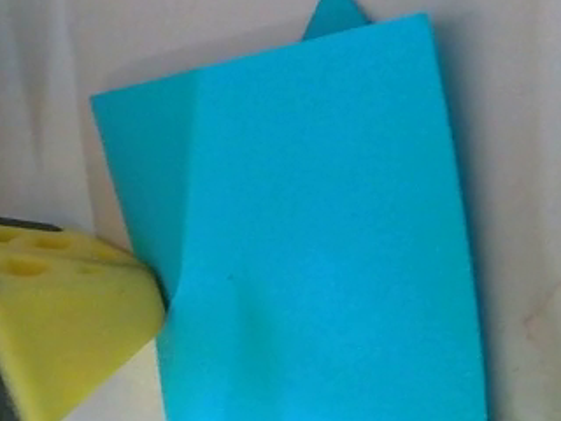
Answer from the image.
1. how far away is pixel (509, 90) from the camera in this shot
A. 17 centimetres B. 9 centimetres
B. 9 centimetres
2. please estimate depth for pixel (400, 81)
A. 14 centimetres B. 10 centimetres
B. 10 centimetres
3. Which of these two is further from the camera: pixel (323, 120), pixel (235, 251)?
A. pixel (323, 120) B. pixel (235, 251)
B. pixel (235, 251)
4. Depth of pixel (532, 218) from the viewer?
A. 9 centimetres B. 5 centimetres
A. 9 centimetres
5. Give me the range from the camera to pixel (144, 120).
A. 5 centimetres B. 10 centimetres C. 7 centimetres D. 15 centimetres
D. 15 centimetres
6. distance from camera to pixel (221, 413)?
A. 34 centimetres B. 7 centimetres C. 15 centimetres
C. 15 centimetres
